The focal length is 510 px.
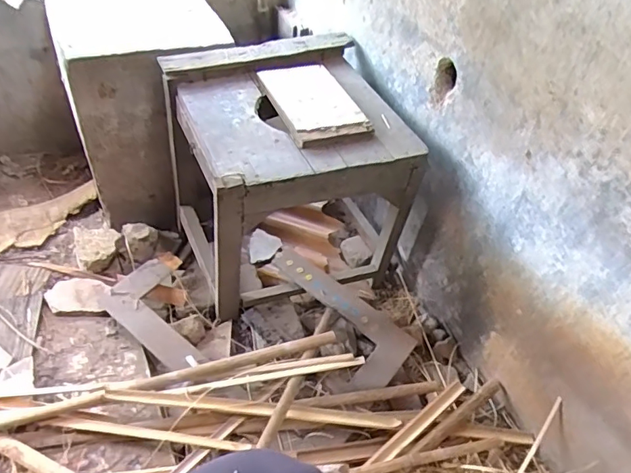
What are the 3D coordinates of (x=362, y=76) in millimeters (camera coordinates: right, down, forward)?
(111, -382, 1210)

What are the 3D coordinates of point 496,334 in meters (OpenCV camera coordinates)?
(0.364, 0.196, 1.023)

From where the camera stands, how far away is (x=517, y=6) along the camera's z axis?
0.796m

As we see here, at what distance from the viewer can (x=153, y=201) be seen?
1282mm

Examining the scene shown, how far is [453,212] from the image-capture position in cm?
104.7

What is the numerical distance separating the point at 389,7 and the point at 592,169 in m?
0.570

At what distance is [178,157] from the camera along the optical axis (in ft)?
3.930

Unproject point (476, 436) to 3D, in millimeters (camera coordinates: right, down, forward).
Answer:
(306, 381, 968)

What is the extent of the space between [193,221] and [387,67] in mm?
575

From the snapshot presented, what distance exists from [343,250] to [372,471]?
1.923 ft

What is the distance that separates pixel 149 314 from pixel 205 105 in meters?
0.454

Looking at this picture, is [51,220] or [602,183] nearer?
[602,183]

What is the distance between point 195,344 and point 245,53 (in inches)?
25.09

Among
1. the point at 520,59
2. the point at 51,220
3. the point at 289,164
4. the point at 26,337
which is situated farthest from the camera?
the point at 51,220

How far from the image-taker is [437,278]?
115.7 centimetres

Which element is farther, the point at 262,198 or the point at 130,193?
the point at 130,193

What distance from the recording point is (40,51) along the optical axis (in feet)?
4.105

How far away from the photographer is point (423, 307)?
3.989 ft

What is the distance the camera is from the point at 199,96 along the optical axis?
3.410 feet

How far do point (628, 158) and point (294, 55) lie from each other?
69.0 centimetres

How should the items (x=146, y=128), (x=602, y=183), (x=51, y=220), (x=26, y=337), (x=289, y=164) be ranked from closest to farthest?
(x=602, y=183), (x=289, y=164), (x=26, y=337), (x=146, y=128), (x=51, y=220)

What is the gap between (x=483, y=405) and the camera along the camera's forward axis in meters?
1.052
